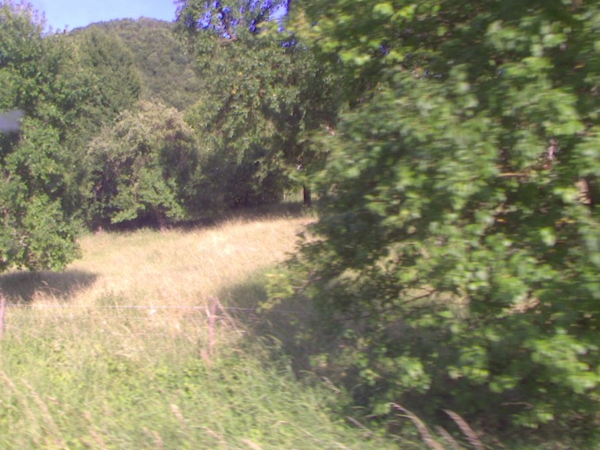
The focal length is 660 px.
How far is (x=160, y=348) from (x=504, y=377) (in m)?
3.93

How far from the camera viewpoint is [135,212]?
119ft

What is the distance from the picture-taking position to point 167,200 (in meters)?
35.3

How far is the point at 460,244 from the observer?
4223 mm

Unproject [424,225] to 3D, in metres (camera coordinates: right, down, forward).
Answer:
(1.14, 0.01, 6.63)

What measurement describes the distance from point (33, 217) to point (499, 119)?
11.9m

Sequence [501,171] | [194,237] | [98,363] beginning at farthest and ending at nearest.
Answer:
[194,237]
[98,363]
[501,171]

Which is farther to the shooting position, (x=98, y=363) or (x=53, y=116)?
(x=53, y=116)

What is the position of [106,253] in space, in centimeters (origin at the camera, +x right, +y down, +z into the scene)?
(-979, 138, 3225)

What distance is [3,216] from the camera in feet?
42.6

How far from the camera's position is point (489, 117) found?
4.08m

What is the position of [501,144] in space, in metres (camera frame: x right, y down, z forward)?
(1.13, -0.44, 4.13)

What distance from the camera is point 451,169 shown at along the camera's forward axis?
12.7 ft

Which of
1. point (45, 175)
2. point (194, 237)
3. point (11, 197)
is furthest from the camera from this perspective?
point (194, 237)

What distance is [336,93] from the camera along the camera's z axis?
255 inches

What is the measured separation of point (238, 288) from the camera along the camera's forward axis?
53.6 ft

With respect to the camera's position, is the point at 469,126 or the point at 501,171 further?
the point at 469,126

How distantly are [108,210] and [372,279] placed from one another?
132ft

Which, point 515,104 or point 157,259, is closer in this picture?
point 515,104

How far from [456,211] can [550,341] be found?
87 centimetres

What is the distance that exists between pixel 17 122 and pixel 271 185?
113 ft

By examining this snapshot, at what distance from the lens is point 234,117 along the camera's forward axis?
83.0ft

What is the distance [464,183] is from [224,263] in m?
18.0
